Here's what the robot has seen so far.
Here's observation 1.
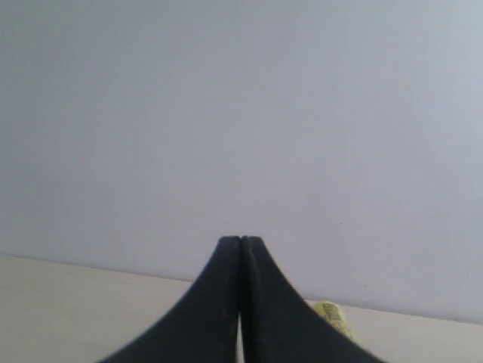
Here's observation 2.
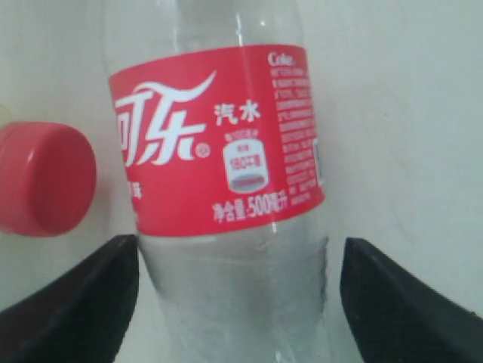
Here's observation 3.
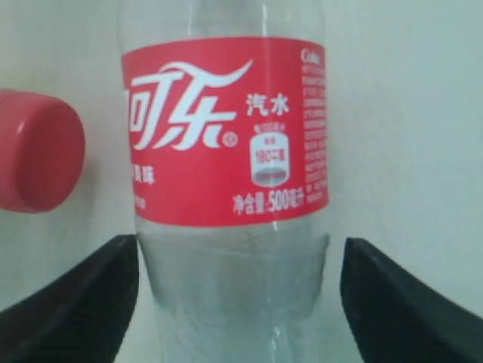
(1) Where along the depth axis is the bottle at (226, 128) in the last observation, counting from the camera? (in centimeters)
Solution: About 8.7cm
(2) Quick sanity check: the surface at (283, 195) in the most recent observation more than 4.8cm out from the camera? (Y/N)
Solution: Y
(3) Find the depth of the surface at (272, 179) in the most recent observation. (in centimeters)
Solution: About 9.0cm
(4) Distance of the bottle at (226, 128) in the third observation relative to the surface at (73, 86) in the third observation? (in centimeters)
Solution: About 10.4cm
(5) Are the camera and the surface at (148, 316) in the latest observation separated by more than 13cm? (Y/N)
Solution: Y
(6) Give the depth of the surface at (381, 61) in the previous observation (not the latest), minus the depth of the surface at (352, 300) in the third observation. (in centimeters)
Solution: 3.1cm
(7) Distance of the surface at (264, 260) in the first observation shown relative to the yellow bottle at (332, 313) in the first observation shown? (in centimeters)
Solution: About 56.9cm
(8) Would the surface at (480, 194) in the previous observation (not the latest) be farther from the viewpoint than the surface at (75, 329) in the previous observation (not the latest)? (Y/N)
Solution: Y
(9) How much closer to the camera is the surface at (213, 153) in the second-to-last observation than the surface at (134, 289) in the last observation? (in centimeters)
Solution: 2.8cm
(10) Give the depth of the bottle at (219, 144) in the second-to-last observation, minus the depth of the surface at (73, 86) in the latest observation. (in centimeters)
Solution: -7.4cm
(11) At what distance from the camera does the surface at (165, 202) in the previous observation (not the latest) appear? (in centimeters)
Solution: About 9.1cm
